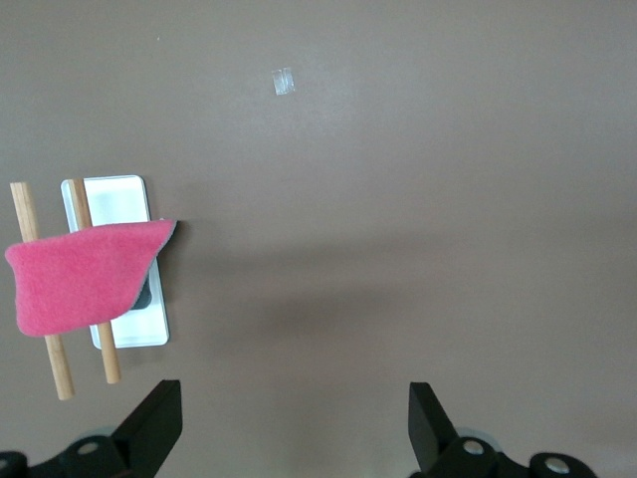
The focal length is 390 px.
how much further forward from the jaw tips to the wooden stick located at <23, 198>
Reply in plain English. Along the gripper's pointing direction, the wooden stick located at <23, 198> lies ahead of the fingertips by 8.9 inches.
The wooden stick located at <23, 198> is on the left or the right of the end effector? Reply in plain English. To line up with the wooden stick located at <23, 198>, the gripper must shift left.
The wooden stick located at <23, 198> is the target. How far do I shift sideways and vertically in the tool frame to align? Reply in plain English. To line the gripper up with the wooden stick located at <23, 198> in its own frame, it should move 11.3 inches to the left and 3.4 inches up.
